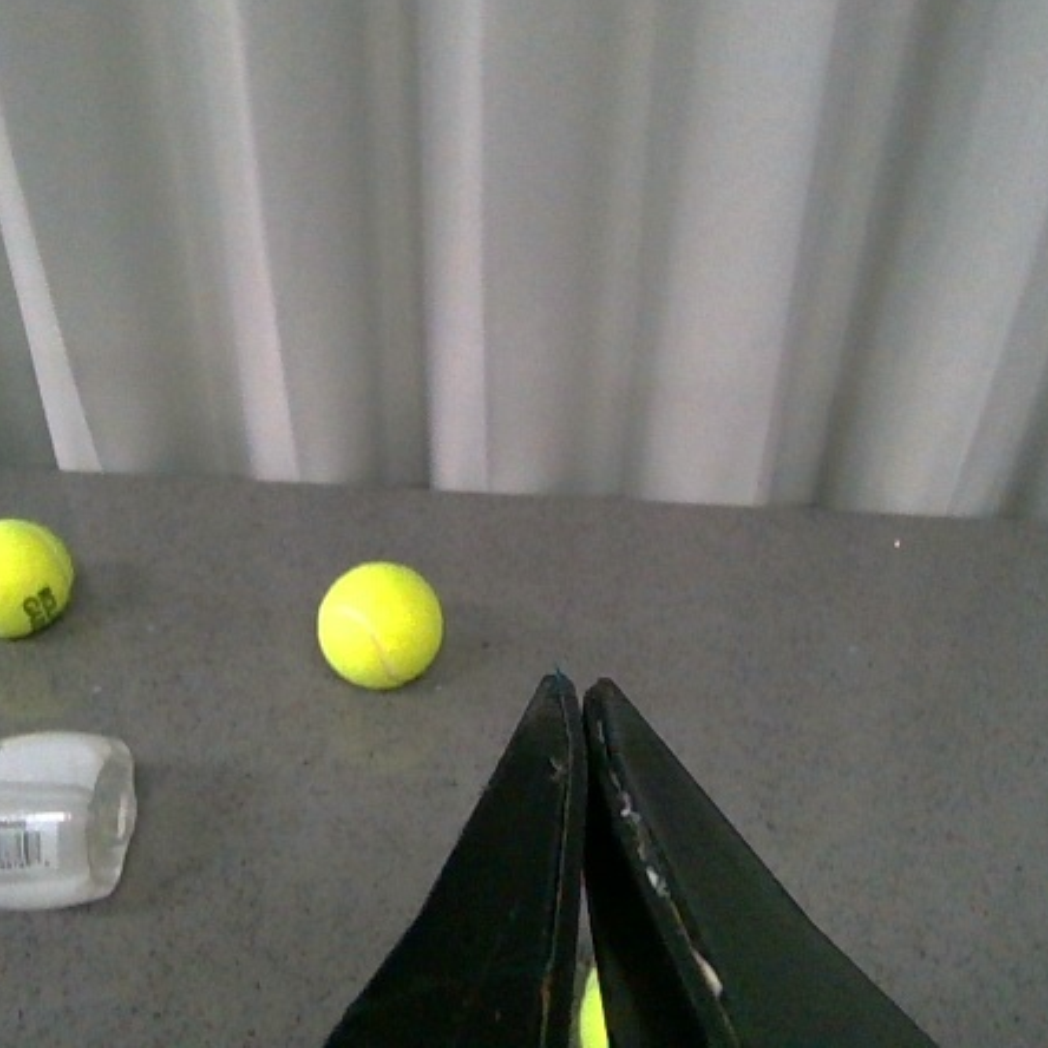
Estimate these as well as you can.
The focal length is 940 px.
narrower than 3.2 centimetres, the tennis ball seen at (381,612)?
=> no
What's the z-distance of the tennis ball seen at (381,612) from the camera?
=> ~49.9 centimetres
